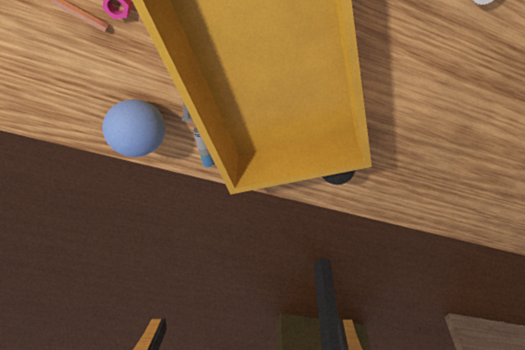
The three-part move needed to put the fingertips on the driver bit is 162 mm left, 112 mm up and 224 mm forward.
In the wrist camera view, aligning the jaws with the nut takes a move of 134 mm left and 116 mm up.
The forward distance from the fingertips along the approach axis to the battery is 273 mm.
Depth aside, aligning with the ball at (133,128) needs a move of 128 mm left and 14 mm up.
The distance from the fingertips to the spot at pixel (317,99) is 271 mm.
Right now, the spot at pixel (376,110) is 298 mm from the gripper tips.
